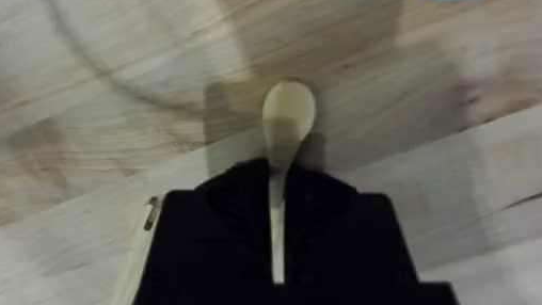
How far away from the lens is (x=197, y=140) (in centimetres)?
19.9

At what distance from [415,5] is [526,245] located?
17.1 cm

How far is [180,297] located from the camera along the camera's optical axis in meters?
0.108

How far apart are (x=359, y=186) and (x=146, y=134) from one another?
0.379 feet

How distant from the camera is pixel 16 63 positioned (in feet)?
0.582

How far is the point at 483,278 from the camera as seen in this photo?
25.5cm

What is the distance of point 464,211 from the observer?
0.737 feet

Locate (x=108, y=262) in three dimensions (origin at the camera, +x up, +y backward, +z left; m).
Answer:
(-0.068, -0.245, 0.101)

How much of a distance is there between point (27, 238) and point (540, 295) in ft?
1.084

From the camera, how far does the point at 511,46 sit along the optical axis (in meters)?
0.174

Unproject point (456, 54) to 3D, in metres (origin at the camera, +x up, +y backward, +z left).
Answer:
(0.045, -0.176, -0.084)

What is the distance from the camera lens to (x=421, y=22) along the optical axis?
0.168m

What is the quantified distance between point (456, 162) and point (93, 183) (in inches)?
7.68

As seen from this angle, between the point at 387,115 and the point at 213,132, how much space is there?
0.285ft

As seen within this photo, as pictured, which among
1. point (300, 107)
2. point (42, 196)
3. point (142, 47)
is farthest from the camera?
point (42, 196)

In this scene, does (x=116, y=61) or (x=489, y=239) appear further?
(x=489, y=239)

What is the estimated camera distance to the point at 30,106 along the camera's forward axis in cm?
18.9

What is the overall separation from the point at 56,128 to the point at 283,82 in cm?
11.5

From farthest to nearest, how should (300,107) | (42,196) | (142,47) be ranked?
(42,196)
(300,107)
(142,47)

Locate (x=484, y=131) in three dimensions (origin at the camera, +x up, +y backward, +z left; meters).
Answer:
(0.011, -0.197, -0.109)

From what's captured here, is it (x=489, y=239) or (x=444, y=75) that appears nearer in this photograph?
(x=444, y=75)

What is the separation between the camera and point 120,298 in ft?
0.843
